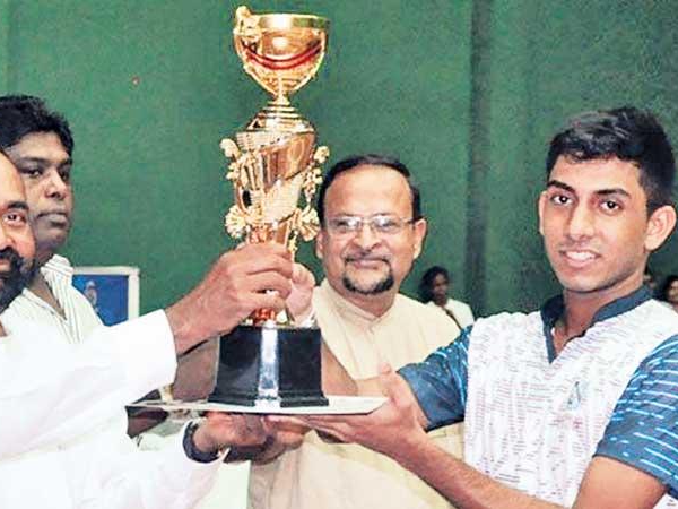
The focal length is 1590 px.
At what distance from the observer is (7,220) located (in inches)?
122

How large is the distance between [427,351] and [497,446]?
52.7 inches

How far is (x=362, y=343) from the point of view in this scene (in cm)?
426

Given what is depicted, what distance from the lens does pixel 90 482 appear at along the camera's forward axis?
3.21 metres

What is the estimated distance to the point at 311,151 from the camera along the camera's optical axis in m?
3.30

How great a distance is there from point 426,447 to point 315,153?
781mm

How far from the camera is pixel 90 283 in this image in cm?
642

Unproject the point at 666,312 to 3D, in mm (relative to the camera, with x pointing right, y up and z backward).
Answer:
(615, -109, -3000)

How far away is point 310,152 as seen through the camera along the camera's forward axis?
10.8ft

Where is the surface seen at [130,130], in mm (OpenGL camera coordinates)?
(-1089, 647, -8286)

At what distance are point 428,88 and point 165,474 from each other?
6689mm

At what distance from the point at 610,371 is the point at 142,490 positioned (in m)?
0.97

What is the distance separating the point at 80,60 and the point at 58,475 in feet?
16.9

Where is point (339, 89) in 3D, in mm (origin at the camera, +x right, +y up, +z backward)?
(3, 988, -9549)

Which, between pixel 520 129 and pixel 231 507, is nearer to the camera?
pixel 231 507

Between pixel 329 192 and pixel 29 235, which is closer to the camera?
pixel 29 235

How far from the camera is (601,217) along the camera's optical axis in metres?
2.99

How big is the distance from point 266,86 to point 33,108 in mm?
825

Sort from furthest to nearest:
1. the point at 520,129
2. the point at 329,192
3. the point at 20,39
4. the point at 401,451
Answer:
the point at 520,129
the point at 20,39
the point at 329,192
the point at 401,451

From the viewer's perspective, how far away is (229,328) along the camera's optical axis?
3.06m

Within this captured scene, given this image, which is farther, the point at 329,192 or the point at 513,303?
the point at 513,303

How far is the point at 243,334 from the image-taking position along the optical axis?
126 inches

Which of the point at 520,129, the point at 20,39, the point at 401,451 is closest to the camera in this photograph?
the point at 401,451
